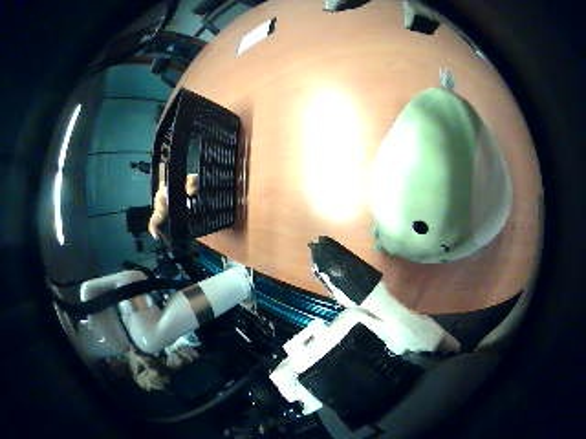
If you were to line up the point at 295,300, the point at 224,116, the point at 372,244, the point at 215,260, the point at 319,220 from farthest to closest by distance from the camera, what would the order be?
the point at 215,260, the point at 295,300, the point at 224,116, the point at 319,220, the point at 372,244

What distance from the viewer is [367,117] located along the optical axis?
0.136 metres

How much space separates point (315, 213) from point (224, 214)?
18.3 centimetres

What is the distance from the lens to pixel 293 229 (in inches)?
8.36

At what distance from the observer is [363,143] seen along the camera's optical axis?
146 millimetres

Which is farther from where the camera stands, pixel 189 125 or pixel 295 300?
pixel 295 300

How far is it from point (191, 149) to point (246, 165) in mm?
324

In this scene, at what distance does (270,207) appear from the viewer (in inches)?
9.19

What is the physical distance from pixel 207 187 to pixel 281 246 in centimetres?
16.5

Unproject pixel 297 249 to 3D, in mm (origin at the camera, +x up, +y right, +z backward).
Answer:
(-55, 12, -213)

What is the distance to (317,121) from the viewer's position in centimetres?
17.1

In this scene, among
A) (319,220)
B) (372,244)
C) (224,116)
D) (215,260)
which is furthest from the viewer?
(215,260)

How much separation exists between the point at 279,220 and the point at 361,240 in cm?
12.8

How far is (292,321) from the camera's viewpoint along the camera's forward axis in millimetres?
291

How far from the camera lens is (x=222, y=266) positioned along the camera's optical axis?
1.462 ft

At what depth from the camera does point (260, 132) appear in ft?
0.741

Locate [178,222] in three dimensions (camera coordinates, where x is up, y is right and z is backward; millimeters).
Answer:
(-11, -171, -174)

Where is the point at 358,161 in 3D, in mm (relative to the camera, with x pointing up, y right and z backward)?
(66, 84, -153)

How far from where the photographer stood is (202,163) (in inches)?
7.79

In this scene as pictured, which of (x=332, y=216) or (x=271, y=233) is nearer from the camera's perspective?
(x=332, y=216)

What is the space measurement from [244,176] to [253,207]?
0.066m

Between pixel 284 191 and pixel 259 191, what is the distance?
56 millimetres
